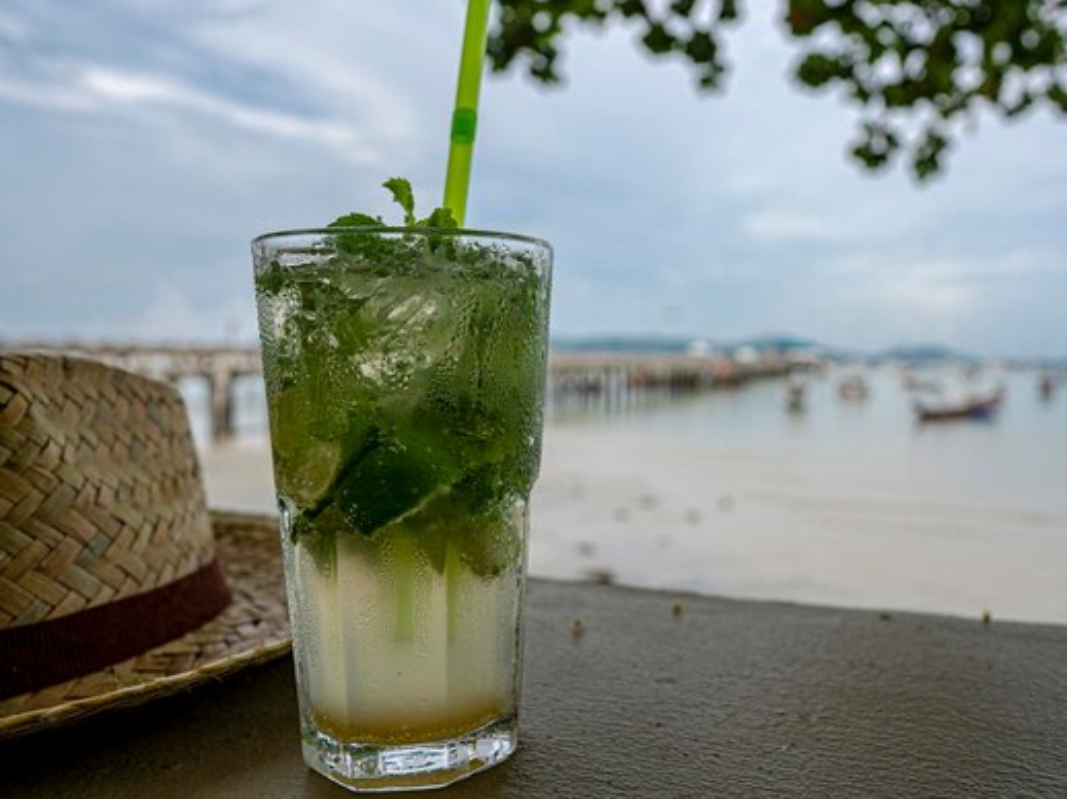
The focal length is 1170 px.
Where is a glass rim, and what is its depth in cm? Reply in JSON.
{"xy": [404, 231], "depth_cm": 32.5}
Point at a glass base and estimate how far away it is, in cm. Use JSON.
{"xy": [410, 758], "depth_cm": 32.6}
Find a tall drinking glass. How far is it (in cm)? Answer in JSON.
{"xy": [404, 489], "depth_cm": 32.7}
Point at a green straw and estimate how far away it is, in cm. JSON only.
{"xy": [468, 99], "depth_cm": 34.2}
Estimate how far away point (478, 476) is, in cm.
33.6
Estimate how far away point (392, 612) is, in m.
0.331
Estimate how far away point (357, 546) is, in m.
0.330
